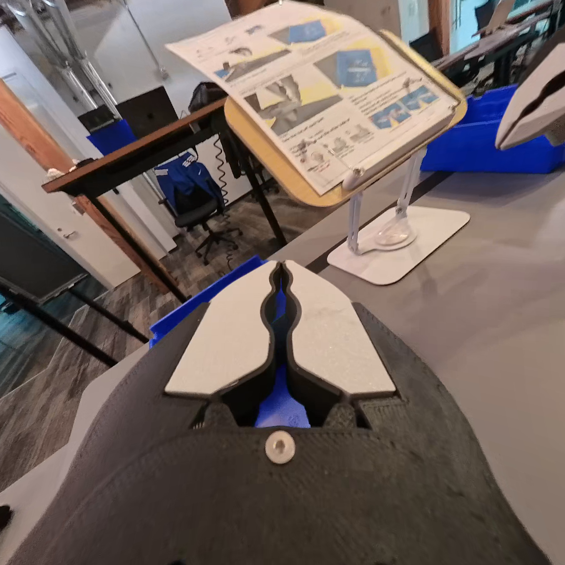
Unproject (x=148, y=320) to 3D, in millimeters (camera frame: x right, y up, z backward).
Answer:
(-1319, -372, -2332)

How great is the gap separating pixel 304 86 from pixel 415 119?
0.17 meters

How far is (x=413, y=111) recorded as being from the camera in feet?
1.18

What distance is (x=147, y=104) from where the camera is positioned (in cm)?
143.2

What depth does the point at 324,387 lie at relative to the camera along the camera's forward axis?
0.07 metres

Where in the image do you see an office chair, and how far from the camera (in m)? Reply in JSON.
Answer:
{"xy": [198, 214], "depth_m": 2.605}

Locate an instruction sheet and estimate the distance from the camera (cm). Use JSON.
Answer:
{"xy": [336, 101], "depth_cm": 35.4}

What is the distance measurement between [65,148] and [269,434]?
4188 millimetres

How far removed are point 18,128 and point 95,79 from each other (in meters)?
1.99

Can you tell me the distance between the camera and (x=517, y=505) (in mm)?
170

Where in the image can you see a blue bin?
(208, 295)

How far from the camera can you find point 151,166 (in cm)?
135.9

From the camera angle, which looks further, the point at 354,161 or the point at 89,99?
the point at 89,99

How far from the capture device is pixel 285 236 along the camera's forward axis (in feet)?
8.27

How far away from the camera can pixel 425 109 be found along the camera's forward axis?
36.0 cm

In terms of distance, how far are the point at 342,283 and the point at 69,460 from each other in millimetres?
528

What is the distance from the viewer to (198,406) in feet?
0.20

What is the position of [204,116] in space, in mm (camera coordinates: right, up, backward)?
(-450, 966, -1376)

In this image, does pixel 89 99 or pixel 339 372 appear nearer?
pixel 339 372

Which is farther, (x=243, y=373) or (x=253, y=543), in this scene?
(x=243, y=373)
